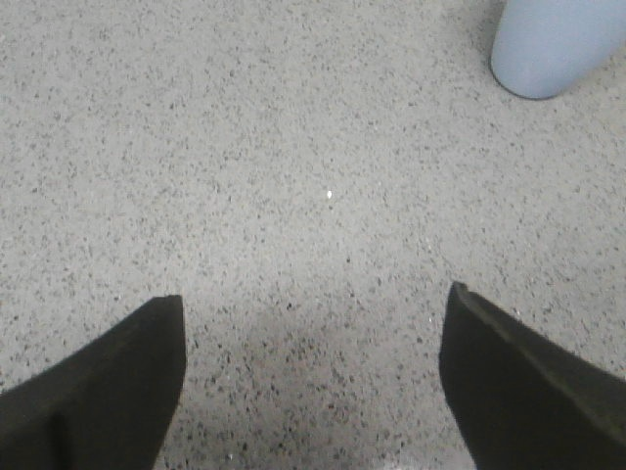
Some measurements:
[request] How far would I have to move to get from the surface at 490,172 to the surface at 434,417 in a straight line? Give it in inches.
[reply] Roughly 5.7 in in a straight line.
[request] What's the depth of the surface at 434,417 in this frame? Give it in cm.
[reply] It's about 23.0 cm away.
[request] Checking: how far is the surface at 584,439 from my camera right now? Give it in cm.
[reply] About 6.6 cm.
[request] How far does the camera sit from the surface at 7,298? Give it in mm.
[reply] 236 mm.
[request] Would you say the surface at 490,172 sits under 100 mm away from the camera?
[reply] no
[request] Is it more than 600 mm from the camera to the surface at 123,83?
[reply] no
